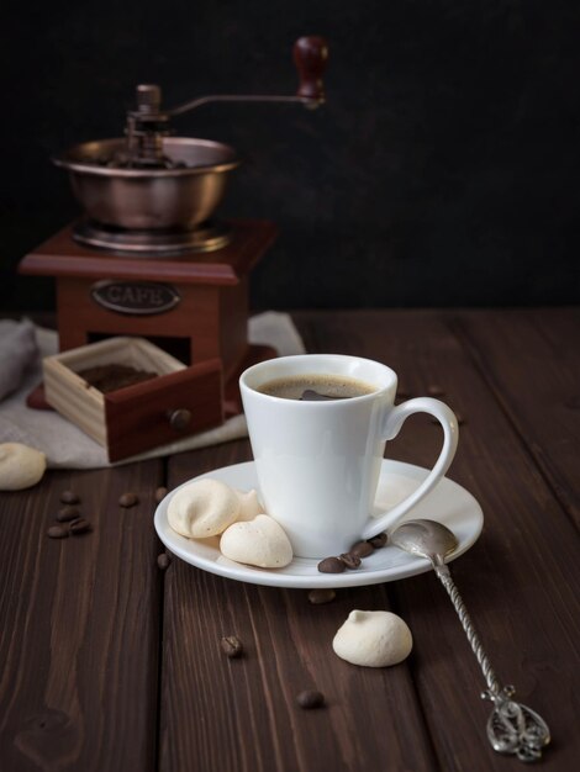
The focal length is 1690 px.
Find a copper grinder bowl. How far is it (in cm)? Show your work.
Location: (149, 184)
Edges: (73, 184), (226, 179)
Span in the image = √((226 - 73)² + (184 - 179)²) = 153 px
Real span ≈ 8.8 cm
Distance = focal length · real span / span in the image = 1690 · 8.8 / 153 = 97.2 cm
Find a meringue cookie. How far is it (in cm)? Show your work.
Location: (373, 639)
Edges: (332, 641), (412, 639)
Span in the image = √((412 - 332)² + (641 - 639)²) = 80 px
Real span ≈ 3.3 cm
Distance = focal length · real span / span in the image = 1690 · 3.3 / 80 = 69.7 cm
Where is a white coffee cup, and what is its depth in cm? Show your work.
Location: (331, 450)
Edges: (319, 354), (343, 551)
Span in the image = √((343 - 319)² + (551 - 354)²) = 198 px
Real span ≈ 8.8 cm
Distance = focal length · real span / span in the image = 1690 · 8.8 / 198 = 75.1 cm
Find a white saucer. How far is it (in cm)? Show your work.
Location: (305, 569)
Edges: (169, 549), (483, 517)
Span in the image = √((483 - 169)² + (549 - 517)²) = 316 px
Real span ≈ 14.0 cm
Distance = focal length · real span / span in the image = 1690 · 14.0 / 316 = 74.9 cm
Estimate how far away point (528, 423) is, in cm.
96.8
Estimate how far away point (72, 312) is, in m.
1.003
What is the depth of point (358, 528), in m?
0.757
